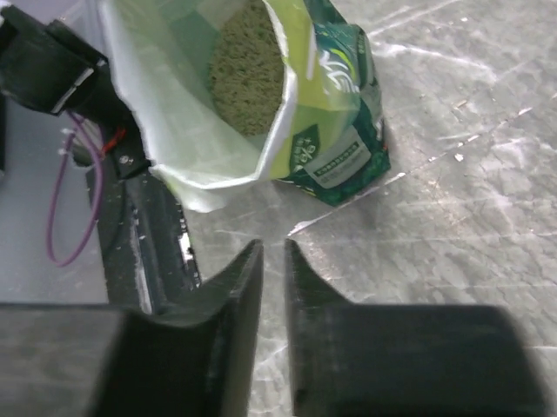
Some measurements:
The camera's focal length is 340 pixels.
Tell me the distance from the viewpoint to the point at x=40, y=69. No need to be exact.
32 cm
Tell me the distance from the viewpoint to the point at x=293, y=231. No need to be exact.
31 cm
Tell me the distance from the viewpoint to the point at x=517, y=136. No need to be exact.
25 cm
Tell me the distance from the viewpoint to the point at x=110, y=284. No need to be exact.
38 cm
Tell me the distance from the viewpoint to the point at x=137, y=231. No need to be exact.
38 cm
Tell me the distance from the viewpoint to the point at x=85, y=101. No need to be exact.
38 cm
